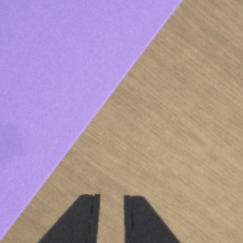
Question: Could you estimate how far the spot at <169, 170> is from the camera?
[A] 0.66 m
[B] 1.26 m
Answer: B

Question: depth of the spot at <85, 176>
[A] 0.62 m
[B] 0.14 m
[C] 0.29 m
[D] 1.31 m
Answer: D

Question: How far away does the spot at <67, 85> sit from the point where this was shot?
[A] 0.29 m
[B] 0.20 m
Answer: A

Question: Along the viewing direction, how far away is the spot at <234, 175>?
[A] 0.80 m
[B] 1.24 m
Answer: B

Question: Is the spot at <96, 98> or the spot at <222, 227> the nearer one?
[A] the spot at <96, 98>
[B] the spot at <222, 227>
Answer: A

